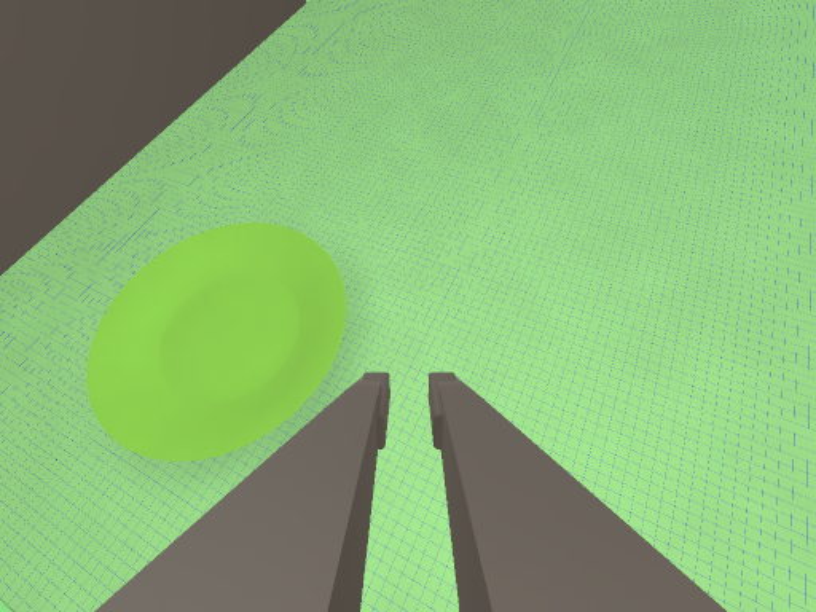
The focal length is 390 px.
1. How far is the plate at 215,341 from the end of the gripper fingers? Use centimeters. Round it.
roughly 27 cm
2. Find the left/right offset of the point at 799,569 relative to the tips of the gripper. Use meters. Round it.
0.23 m to the right
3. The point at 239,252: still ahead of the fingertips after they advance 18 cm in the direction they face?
yes
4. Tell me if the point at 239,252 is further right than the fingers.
no
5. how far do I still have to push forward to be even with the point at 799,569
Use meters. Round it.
roughly 0.07 m
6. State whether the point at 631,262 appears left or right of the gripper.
right
